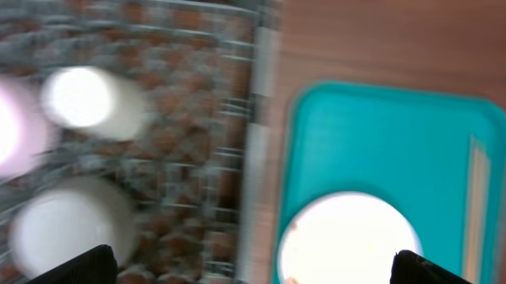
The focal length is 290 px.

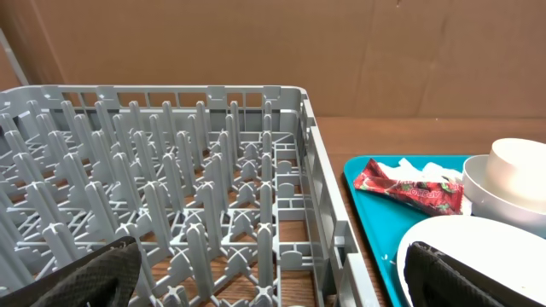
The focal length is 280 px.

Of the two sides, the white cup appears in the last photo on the right.
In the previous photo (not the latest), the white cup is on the left.
